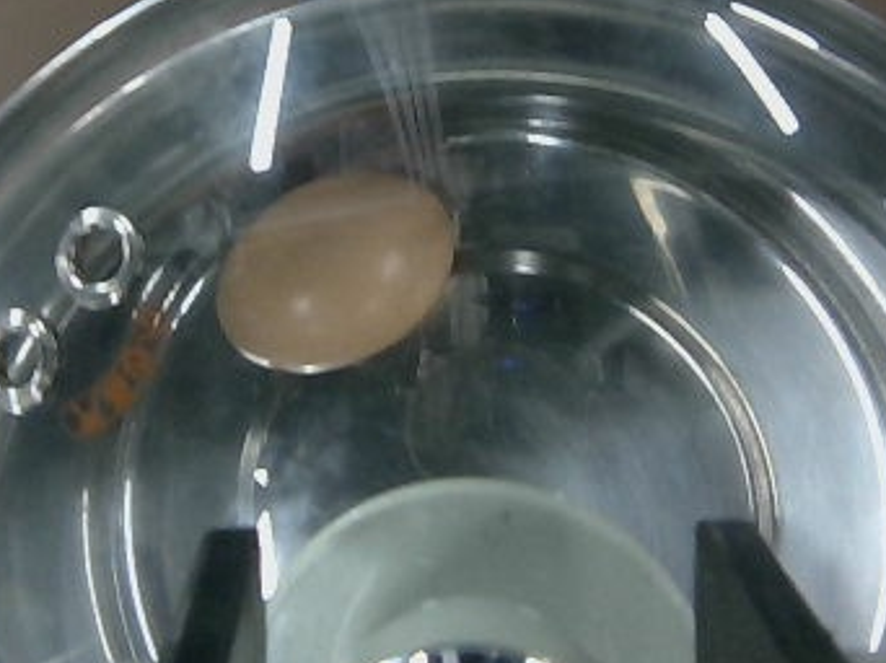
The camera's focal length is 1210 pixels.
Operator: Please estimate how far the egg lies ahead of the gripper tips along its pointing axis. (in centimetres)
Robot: 11.6
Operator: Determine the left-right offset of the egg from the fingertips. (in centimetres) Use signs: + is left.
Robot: +2.3
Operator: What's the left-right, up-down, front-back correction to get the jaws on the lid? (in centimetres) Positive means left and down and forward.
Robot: [-7.5, -2.4, +10.1]
